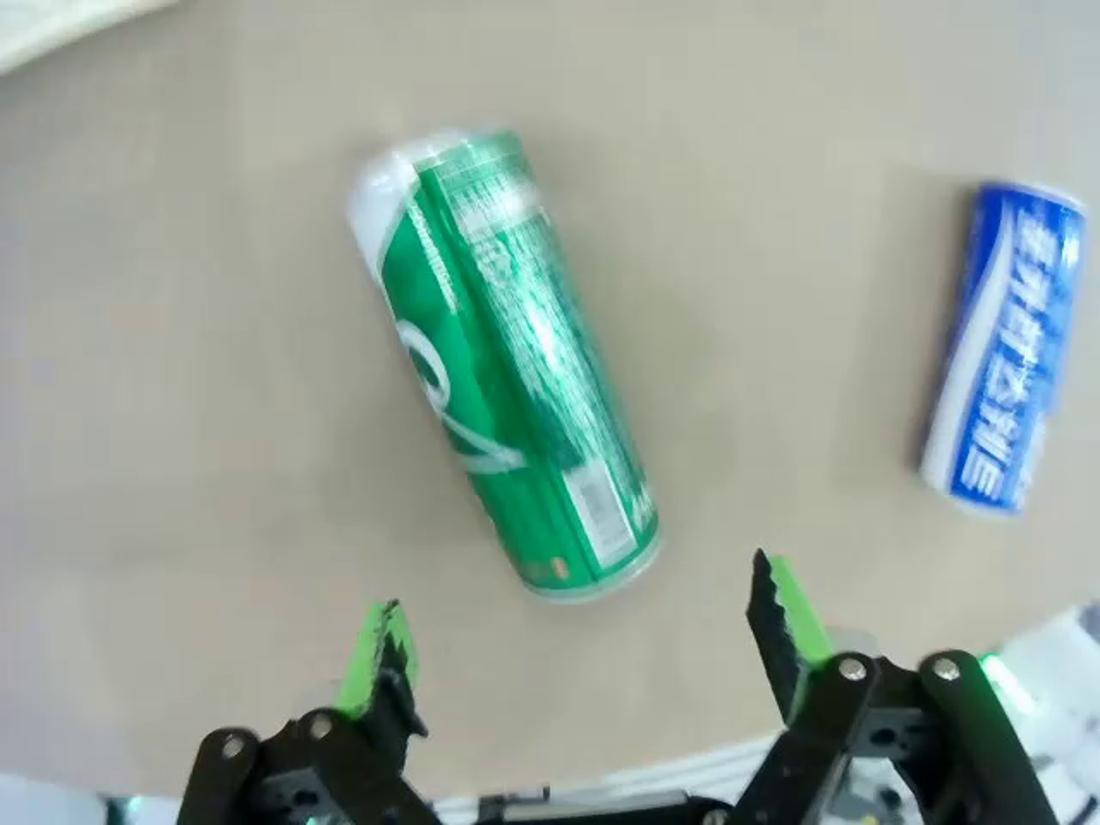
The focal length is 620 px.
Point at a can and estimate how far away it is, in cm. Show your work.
Location: (507, 363)
Endpoints: (429, 398), (590, 334)
Apparent size = √((590 − 429)² + (398 − 334)²) = 173 px
Physical size ≈ 4.7 cm
Depth = focal length × physical size ÷ apparent size = 620 × 4.7 ÷ 173 = 16.8 cm
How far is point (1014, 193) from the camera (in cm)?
18.4
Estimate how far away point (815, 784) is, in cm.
6.9
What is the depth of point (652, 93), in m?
0.189
